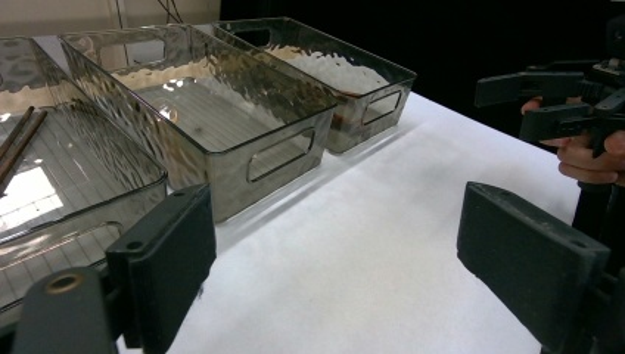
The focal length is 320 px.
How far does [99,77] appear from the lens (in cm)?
29.9

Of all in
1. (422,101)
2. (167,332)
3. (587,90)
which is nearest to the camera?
(167,332)

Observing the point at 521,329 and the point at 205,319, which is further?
the point at 521,329

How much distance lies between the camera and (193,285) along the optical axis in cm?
8.6

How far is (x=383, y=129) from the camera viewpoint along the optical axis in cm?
43.9

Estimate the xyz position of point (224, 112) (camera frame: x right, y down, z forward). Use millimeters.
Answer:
(-110, -81, 407)

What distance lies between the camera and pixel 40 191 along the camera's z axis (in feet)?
0.858

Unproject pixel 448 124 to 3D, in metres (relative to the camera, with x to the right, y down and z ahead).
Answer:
(0.220, -0.083, 0.507)

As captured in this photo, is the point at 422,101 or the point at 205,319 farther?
the point at 422,101

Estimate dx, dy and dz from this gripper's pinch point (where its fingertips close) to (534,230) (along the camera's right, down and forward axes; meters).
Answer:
(0.037, 0.005, -0.044)

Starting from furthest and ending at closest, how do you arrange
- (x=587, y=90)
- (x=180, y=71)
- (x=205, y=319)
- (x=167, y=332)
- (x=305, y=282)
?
(x=180, y=71) > (x=587, y=90) > (x=305, y=282) > (x=205, y=319) > (x=167, y=332)

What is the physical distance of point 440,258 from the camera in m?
0.285

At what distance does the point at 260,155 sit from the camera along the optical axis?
35.2 cm

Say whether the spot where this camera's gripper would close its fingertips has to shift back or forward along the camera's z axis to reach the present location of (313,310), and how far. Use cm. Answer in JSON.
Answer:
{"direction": "forward", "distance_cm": 11.4}

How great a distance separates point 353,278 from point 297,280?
45 millimetres

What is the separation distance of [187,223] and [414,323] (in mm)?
208

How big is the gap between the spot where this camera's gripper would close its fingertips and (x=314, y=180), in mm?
228

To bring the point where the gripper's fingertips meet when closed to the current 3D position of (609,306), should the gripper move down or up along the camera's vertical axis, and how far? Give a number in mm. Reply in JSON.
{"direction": "down", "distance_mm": 17}

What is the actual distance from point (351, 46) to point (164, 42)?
26.5 centimetres

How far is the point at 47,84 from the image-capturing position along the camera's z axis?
0.335 meters

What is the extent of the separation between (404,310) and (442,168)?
219 mm

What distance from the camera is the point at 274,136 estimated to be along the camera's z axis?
259mm

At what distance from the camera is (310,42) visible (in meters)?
0.530

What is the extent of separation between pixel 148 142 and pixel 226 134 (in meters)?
0.100

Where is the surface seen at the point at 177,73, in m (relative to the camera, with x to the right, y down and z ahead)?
(-0.189, -0.147, 0.450)

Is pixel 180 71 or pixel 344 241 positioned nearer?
pixel 344 241

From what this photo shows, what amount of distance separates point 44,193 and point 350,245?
0.257m
